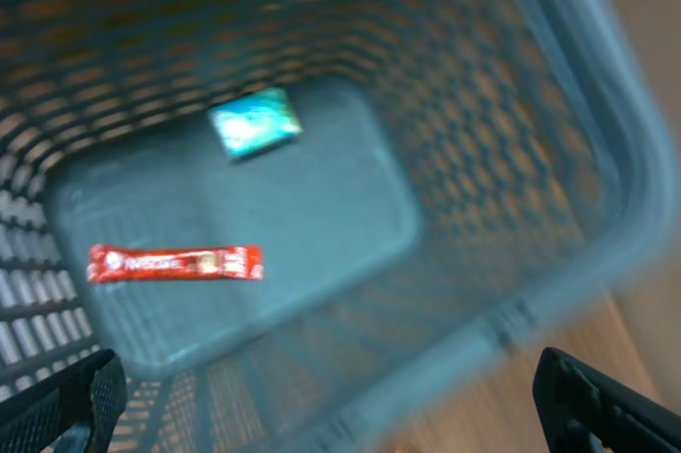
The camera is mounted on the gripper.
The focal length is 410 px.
> Is the red bar-shaped wrapper @ (173, 263) within a 60 cm straight-line reach from the fingertips of the gripper?
a) Yes
b) No
a)
> To reach the red bar-shaped wrapper @ (173, 263) in this image, which way should the teal packet @ (253, 121) go vertically?
a) up
b) down
b)
> Please indicate whether the gripper jaws are to the right or left of the teal packet @ (253, 121) in the image.
a) right
b) left
a)
